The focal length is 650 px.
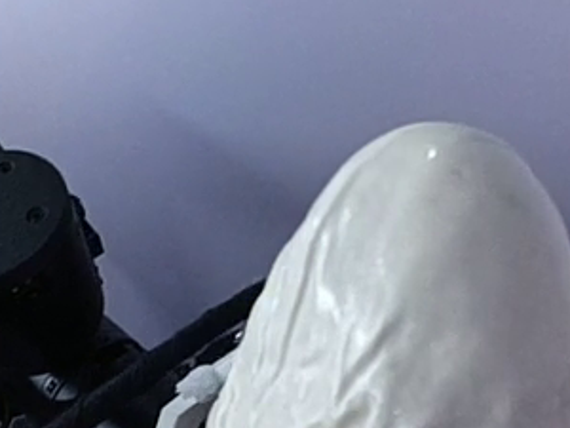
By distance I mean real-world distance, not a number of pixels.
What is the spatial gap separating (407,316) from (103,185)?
2.361 ft

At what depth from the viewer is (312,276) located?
79 millimetres

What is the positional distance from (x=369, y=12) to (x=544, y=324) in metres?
0.65

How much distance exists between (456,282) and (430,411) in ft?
0.05

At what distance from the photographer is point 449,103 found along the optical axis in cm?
71.7

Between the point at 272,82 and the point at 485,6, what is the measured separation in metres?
0.25

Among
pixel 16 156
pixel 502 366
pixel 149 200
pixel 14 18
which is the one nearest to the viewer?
pixel 502 366

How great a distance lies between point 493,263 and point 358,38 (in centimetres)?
65.0

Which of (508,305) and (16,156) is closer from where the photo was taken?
(508,305)

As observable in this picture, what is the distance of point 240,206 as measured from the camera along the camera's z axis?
764mm

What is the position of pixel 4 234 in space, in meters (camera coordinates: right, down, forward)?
(-0.088, 0.006, 0.192)

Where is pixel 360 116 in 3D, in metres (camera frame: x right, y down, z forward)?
(0.083, -0.109, 0.723)

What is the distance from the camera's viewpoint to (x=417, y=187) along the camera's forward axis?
0.235 feet

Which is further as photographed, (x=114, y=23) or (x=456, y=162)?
(x=114, y=23)

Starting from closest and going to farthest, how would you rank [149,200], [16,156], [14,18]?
[16,156] → [14,18] → [149,200]

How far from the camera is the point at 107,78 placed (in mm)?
696

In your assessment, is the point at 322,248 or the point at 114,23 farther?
the point at 114,23

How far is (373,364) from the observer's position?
67 millimetres

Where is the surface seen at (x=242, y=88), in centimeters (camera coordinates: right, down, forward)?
(-4.8, -13.7, 70.6)

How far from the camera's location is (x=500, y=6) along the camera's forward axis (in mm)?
670

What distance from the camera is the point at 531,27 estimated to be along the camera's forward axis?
0.68m

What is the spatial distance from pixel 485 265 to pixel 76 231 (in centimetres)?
17.1

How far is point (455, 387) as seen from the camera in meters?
0.07
